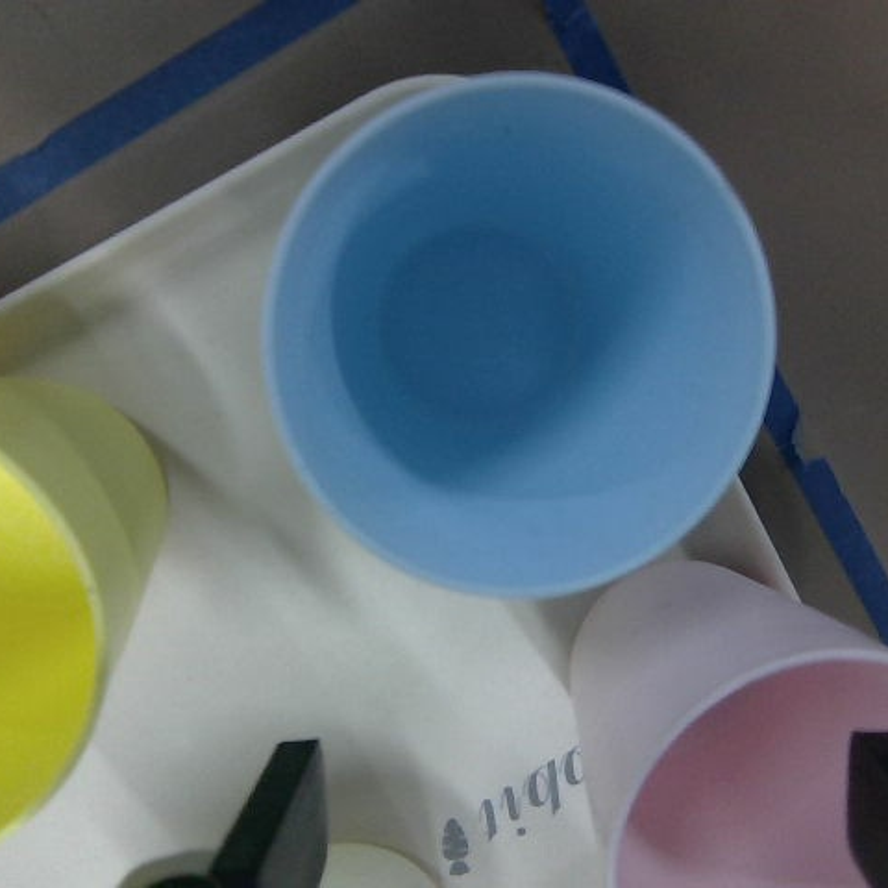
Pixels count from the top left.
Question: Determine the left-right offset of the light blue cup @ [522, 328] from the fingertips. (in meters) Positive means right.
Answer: -0.010

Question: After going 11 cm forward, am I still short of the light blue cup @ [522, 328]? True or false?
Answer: False

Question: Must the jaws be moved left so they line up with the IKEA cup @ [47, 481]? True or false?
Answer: True

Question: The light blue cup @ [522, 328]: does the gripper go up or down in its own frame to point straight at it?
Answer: up

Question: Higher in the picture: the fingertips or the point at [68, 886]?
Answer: The fingertips

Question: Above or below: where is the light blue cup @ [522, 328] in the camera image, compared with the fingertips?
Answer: Above

